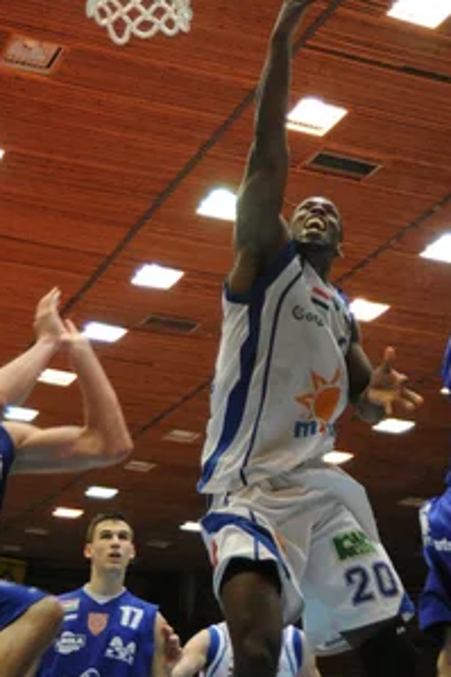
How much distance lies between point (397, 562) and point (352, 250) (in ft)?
50.5

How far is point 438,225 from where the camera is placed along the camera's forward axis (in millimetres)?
12998

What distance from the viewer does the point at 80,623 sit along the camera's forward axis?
800cm

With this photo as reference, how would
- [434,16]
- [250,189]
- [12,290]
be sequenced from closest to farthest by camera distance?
[250,189] → [434,16] → [12,290]

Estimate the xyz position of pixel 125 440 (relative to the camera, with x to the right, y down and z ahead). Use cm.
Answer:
(-39, 40, 588)

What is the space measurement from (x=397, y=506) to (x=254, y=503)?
62.9 feet

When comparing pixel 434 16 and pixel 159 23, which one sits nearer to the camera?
pixel 159 23

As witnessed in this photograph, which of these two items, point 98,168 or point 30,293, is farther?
point 30,293

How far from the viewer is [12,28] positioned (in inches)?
400

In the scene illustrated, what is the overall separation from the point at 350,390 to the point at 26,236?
882 centimetres

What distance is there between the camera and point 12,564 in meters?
28.8

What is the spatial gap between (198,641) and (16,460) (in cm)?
299

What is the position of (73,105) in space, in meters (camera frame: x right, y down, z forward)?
(-1.14, -1.75, 11.10)

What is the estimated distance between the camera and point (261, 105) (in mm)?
4435

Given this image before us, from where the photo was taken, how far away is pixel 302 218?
480cm

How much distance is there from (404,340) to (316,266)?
11.3 meters

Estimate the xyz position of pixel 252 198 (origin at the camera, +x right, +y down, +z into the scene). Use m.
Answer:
(0.08, -0.43, 4.46)

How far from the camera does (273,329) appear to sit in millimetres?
4567

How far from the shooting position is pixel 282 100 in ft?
14.5

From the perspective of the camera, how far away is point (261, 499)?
445cm

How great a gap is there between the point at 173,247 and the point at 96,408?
7913mm

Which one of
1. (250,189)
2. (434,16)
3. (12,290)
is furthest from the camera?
(12,290)

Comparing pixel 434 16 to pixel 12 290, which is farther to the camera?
pixel 12 290
